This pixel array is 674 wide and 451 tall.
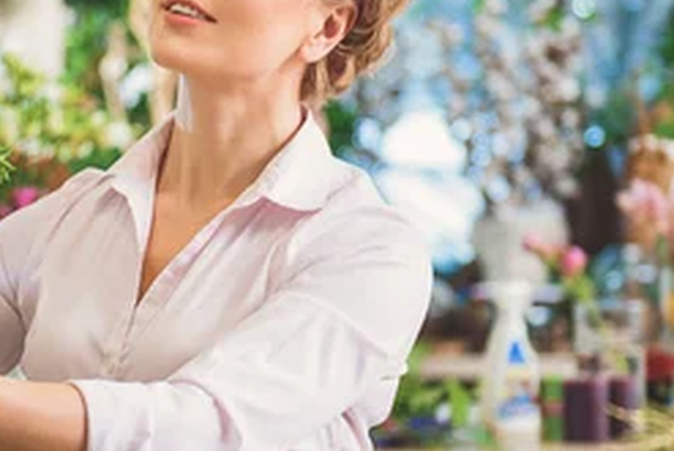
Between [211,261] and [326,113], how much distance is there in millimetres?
3971

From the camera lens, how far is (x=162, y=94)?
15.3 ft

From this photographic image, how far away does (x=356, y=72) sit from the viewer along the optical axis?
212 cm

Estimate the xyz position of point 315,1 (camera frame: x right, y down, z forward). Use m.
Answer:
(-0.02, -0.20, 1.97)

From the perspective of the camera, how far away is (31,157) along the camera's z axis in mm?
3883

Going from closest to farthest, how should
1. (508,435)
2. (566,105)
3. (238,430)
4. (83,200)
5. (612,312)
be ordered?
1. (238,430)
2. (83,200)
3. (508,435)
4. (612,312)
5. (566,105)

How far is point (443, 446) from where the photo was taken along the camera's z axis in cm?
374

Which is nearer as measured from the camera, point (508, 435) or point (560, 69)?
point (508, 435)

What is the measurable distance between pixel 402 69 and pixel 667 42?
0.84 m

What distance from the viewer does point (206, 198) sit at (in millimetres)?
2017

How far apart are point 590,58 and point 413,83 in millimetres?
559

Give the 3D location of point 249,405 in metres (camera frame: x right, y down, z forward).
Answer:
(-0.07, 0.14, 1.68)

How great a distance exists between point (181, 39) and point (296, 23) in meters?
0.12

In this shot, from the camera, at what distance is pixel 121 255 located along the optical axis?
1983 millimetres

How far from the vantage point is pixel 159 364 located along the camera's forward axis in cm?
190

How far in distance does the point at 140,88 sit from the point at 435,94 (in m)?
1.13

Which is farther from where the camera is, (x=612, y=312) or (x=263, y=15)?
(x=612, y=312)

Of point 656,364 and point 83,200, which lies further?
point 656,364

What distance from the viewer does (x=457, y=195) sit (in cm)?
703

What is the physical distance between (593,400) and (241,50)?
6.82ft

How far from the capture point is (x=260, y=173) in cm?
199

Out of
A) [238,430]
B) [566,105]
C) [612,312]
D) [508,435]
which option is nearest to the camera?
[238,430]

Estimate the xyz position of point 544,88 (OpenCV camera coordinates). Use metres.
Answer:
(0.53, -0.35, 5.68)
